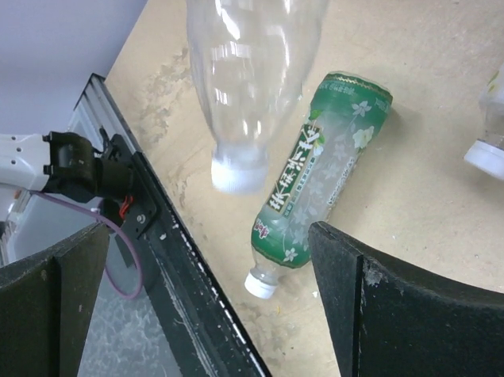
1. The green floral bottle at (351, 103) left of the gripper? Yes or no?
no
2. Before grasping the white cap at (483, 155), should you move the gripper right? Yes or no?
yes
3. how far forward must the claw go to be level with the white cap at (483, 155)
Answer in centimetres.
8.3
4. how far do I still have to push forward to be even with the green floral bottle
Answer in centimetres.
14.9
